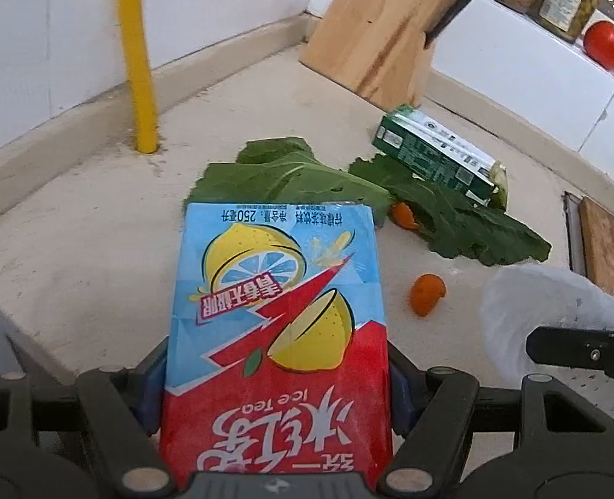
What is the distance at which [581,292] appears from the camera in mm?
184

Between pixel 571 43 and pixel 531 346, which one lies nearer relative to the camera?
pixel 531 346

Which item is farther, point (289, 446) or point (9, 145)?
point (9, 145)

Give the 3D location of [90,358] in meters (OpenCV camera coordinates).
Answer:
(-0.120, 0.062, 0.224)

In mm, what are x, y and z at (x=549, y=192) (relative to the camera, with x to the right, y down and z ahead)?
(320, -73, 525)

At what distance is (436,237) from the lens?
36.9cm

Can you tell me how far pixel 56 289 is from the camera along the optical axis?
9.64 inches

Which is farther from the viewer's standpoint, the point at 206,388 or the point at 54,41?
the point at 54,41

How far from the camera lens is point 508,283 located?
202 millimetres

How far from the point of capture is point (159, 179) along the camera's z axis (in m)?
0.337

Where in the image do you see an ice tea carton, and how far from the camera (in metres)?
[276,325], 0.120 metres

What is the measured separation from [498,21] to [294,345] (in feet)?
1.876

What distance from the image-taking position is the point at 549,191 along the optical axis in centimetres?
52.8

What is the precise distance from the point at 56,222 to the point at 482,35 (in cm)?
55.5

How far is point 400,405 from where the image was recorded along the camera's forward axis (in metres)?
0.106

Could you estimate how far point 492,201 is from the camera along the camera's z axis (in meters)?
0.410

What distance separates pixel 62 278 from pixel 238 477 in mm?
239

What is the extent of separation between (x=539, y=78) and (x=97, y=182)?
555 mm
